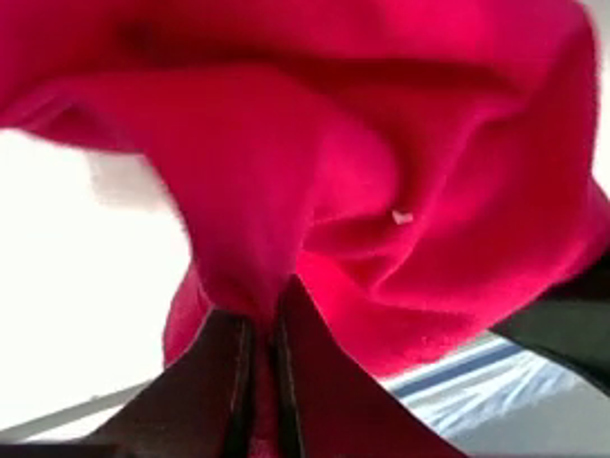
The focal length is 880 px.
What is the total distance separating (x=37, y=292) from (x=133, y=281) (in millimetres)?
24

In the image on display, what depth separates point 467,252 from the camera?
162 millimetres

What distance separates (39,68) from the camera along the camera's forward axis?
0.146m

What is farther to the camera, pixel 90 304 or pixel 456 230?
pixel 90 304

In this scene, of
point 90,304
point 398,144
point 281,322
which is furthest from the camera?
point 90,304

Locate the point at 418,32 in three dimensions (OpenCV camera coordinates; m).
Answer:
(0.020, -0.035, 0.156)

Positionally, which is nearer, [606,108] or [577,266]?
[577,266]

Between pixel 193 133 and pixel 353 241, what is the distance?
0.034 m

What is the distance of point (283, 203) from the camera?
131 mm

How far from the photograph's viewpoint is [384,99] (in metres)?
0.156

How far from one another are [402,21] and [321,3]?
0.58 inches

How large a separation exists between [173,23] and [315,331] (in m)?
0.062

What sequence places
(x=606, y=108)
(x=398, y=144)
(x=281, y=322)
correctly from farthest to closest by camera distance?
(x=606, y=108) → (x=398, y=144) → (x=281, y=322)

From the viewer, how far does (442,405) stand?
0.371 metres

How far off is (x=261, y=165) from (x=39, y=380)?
12.9 cm

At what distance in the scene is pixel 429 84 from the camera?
0.525 ft

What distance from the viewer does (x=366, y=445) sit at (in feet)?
0.267

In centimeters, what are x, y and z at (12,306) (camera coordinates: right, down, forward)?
(-6.8, 1.8, 20.3)

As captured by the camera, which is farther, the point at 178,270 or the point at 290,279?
the point at 178,270

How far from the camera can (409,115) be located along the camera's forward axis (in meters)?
0.155

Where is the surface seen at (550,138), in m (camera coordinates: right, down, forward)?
(0.047, -0.017, 0.169)

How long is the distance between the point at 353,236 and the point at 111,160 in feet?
0.190

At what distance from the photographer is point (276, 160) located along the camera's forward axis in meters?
0.133
